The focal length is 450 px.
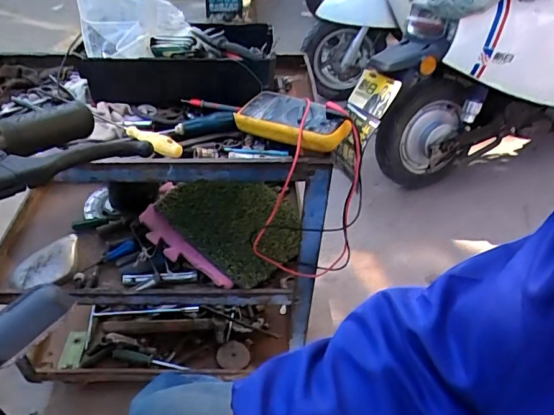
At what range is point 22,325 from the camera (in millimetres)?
261

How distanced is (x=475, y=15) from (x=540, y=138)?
70.7 centimetres

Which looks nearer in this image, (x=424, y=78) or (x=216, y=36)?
(x=216, y=36)

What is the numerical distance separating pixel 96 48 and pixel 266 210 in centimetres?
44.7

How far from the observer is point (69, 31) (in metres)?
2.293

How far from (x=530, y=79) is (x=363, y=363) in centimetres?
138.3

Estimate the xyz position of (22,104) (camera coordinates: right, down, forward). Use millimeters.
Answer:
(-421, -170, 725)

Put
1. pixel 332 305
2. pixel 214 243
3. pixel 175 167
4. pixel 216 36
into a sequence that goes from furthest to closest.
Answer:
pixel 332 305, pixel 214 243, pixel 216 36, pixel 175 167

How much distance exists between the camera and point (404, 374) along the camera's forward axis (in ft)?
1.167

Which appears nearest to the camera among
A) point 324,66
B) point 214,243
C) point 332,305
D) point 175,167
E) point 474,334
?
point 474,334

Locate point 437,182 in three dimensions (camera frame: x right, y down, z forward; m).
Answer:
(0.561, -0.088, 1.644)

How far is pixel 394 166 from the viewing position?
1.554 meters

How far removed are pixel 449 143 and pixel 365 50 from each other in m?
0.751

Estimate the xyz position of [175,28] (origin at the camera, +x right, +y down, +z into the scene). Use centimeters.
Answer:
(-17.4, -30.6, 76.5)

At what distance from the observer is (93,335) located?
1088 millimetres

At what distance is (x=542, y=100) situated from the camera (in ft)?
4.887

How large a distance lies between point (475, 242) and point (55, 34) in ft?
7.141

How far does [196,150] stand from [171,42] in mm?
212

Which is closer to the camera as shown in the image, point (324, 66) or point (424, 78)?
point (424, 78)

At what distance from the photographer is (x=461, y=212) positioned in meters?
1.608

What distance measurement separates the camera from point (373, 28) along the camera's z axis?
6.698 feet

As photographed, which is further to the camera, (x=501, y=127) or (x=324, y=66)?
(x=324, y=66)

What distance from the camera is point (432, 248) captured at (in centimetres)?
147.4
